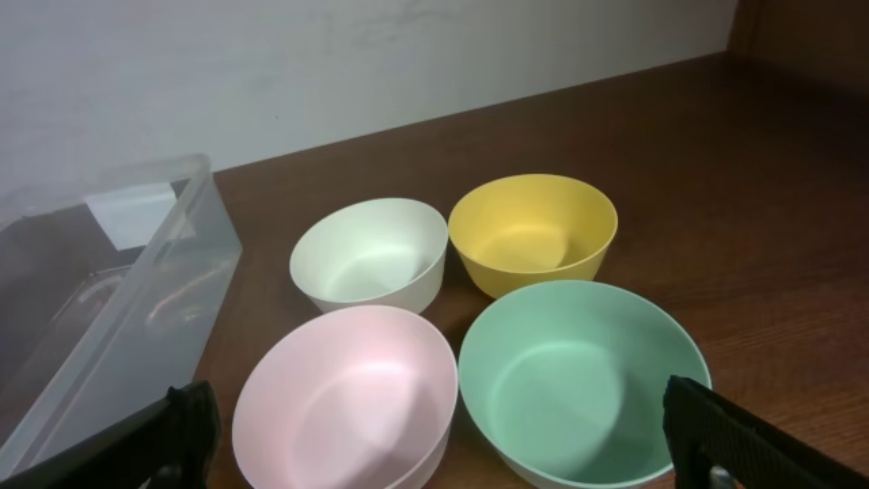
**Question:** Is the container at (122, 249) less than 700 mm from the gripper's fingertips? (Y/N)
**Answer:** Y

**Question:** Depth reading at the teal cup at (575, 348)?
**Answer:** roughly 281 mm

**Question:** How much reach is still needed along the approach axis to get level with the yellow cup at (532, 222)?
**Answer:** roughly 284 mm

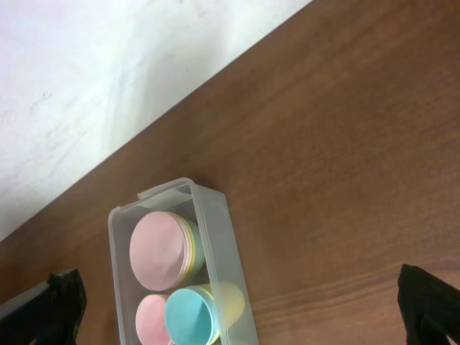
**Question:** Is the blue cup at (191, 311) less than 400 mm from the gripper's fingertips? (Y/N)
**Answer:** Y

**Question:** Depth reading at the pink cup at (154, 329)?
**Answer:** roughly 443 mm

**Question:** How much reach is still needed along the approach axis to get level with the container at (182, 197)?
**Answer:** roughly 364 mm

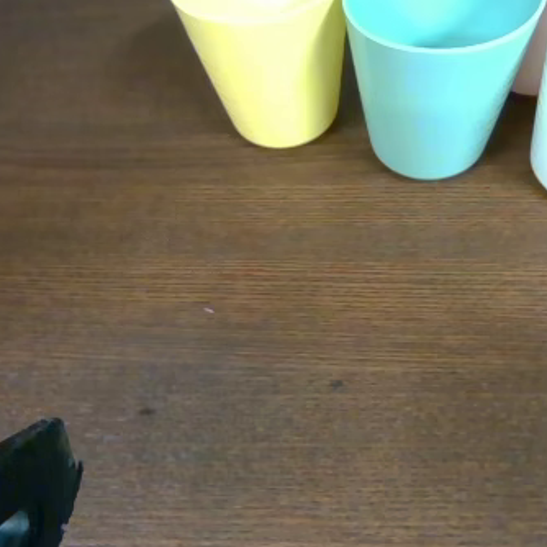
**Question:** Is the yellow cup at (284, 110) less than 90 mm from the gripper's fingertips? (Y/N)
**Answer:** N

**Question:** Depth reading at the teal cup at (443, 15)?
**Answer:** roughly 246 mm

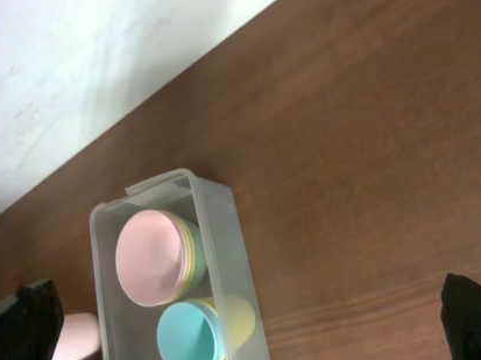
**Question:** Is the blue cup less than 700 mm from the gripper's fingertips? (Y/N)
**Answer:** Y

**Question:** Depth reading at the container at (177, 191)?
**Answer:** roughly 494 mm

